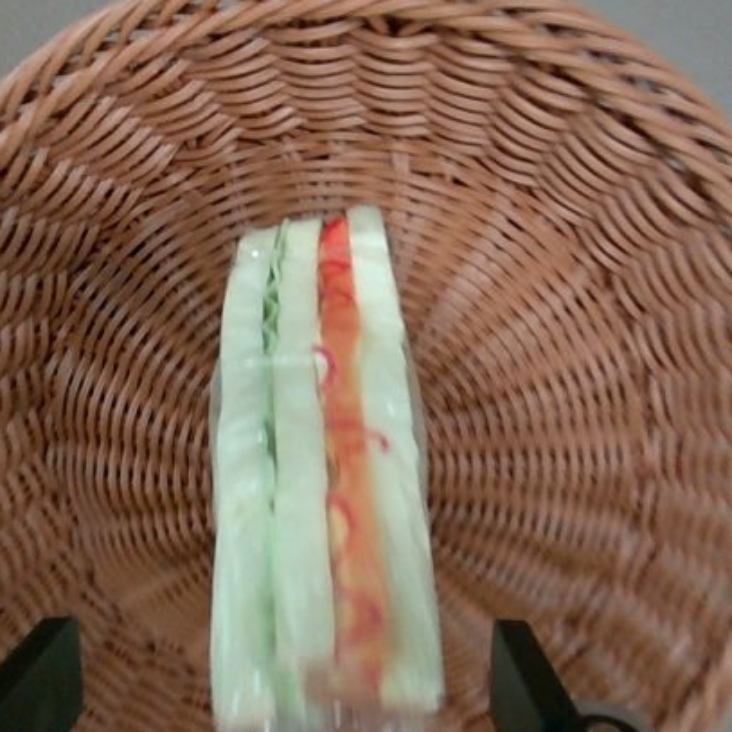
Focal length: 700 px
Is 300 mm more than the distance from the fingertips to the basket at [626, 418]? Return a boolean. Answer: true
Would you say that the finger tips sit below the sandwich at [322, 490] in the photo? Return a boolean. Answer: true
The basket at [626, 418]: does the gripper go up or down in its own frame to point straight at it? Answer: up
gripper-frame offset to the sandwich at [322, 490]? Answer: right: 7 mm, then up: 32 mm, then forward: 6 mm
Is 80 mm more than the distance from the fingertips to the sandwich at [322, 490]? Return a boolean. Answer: true
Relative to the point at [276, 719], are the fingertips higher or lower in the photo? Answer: higher
